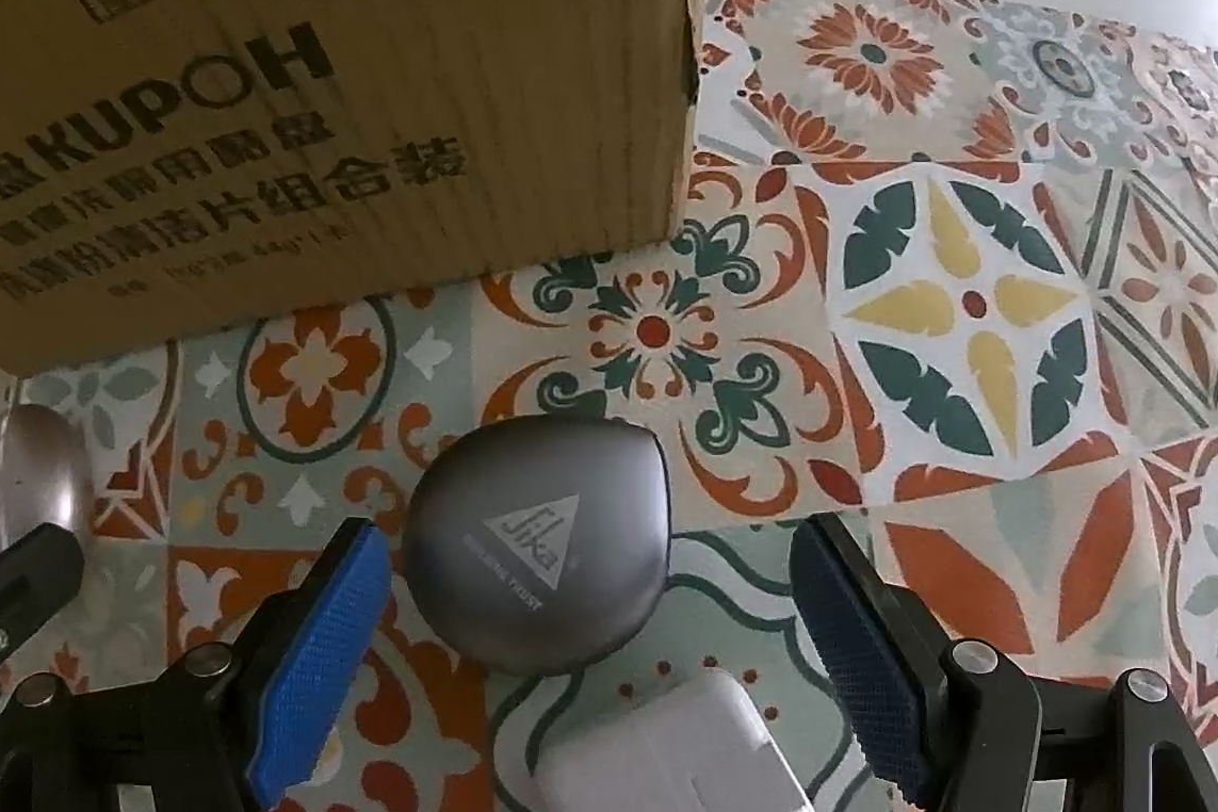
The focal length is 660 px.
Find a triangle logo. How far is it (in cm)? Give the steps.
Position in the image: (539, 557)
Edges: (529, 506), (552, 589)
Size in pixels = √((552 - 529)² + (589 - 506)²) = 86 px
Real size ≈ 1.7 cm
Distance from the camera = focal length × real size / size in pixels = 660 × 1.7 / 86 = 13.0 cm
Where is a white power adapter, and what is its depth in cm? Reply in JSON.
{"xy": [672, 791], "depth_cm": 9.9}
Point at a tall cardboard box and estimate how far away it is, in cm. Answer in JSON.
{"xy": [311, 44], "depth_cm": 8.9}
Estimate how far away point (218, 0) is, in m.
0.076
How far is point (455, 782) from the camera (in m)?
0.125
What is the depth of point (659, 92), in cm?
11.5
